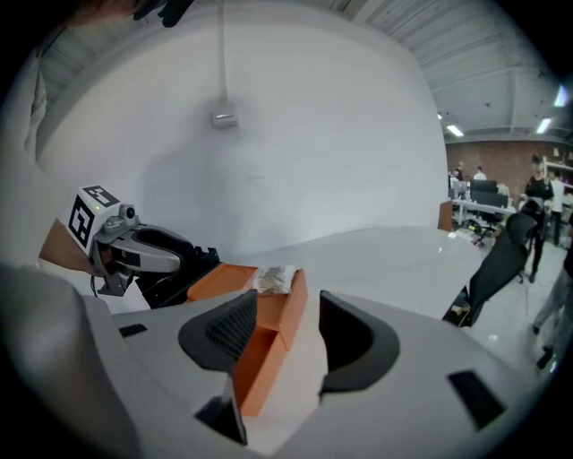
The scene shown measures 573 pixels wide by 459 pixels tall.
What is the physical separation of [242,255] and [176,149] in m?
0.52

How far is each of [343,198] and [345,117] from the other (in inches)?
15.70

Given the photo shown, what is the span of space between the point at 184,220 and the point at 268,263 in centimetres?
37.7

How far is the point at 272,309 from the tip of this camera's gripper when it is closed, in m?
0.13

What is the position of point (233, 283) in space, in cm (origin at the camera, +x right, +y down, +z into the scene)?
(-12.3, 13.1, 28.7)

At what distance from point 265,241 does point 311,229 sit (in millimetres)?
209

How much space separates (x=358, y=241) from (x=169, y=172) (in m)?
0.81

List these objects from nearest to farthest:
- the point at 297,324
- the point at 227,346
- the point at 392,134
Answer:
the point at 227,346, the point at 297,324, the point at 392,134

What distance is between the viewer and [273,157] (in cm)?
50.1

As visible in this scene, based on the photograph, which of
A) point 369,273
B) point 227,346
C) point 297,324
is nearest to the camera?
point 227,346

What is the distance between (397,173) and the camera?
0.65 meters

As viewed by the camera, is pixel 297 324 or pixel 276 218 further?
pixel 276 218

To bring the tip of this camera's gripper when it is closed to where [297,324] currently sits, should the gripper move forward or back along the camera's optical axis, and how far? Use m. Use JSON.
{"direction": "forward", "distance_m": 0.119}

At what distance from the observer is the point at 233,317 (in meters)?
0.07

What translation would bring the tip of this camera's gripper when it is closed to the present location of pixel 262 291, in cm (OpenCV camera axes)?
(-3.8, 7.1, 13.5)

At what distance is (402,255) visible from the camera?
1.159ft

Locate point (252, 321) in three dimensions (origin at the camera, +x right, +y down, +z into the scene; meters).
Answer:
(-0.026, 0.075, 0.093)

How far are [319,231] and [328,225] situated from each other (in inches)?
2.06

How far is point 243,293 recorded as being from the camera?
9.4cm

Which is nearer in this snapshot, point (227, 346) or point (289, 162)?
point (227, 346)

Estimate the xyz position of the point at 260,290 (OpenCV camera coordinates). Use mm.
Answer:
(-49, 123, 242)

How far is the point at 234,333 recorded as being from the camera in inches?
2.72

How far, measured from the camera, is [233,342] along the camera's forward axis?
0.220ft

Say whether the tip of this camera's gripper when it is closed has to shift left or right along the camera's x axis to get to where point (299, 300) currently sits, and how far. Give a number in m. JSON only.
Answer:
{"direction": "right", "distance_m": 0.032}

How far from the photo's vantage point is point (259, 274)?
262mm

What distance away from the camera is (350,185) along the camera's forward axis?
0.60 metres

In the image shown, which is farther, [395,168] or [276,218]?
[395,168]
